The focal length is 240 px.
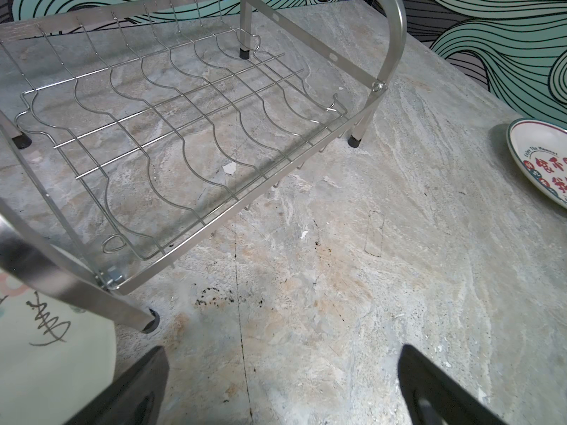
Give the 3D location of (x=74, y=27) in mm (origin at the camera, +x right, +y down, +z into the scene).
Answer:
(-202, -168, 235)

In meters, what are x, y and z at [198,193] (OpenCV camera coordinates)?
(-0.090, -0.019, 0.253)

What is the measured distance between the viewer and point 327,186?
29.0 centimetres

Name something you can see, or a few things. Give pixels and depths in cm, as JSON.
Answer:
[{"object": "red-lettered plate", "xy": [566, 173], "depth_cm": 38.6}]

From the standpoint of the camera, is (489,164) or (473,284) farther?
(489,164)

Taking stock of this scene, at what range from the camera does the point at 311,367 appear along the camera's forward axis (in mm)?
191

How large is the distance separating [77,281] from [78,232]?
14.5 centimetres

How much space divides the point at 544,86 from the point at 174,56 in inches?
27.45

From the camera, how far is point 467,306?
243 mm

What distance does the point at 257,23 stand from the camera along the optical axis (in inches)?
18.21

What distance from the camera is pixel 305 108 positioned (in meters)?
0.358

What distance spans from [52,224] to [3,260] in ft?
0.566

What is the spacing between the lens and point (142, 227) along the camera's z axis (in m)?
0.225

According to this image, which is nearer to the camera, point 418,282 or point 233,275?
point 233,275

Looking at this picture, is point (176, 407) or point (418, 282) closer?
point (176, 407)

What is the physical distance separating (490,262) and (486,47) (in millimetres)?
505

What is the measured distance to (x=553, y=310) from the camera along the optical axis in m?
0.259

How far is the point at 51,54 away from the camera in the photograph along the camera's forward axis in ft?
1.048
